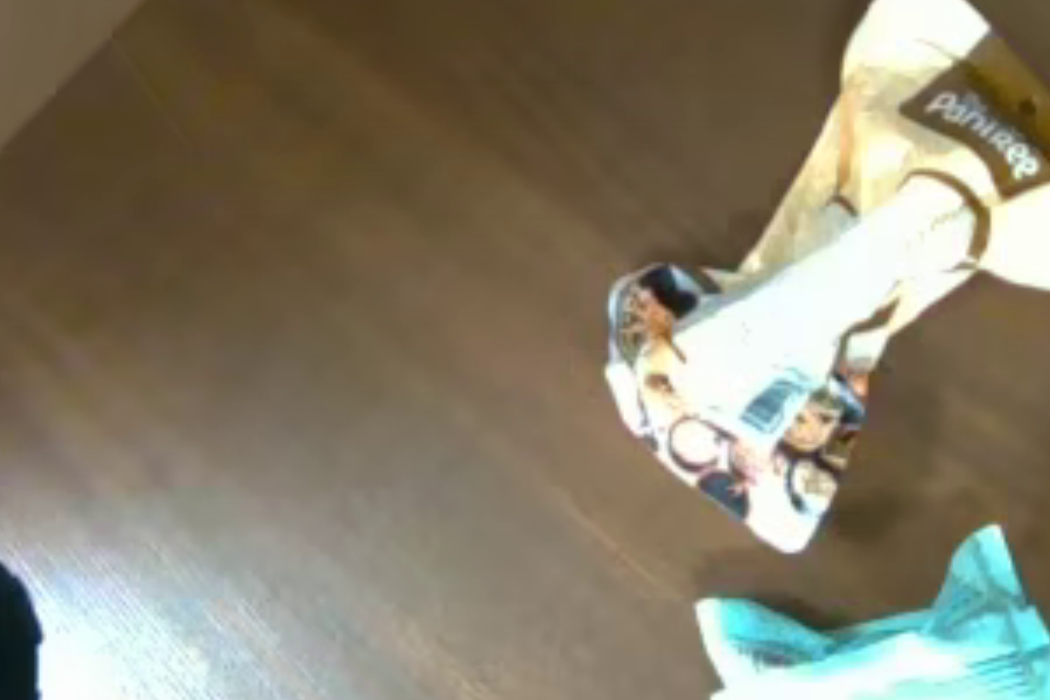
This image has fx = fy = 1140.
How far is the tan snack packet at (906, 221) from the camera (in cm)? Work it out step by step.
True span ≈ 20.9 cm
Opposite edges: (655, 452), (1047, 92)
Span in pixels = sqrt((1047 - 655)^2 + (452 - 92)^2) = 532 px
Depth = focal length * true span / span in pixels = 1140 * 20.9 / 532 = 44.8 cm
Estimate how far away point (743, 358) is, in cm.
42.2
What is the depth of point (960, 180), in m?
0.431
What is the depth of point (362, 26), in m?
0.558
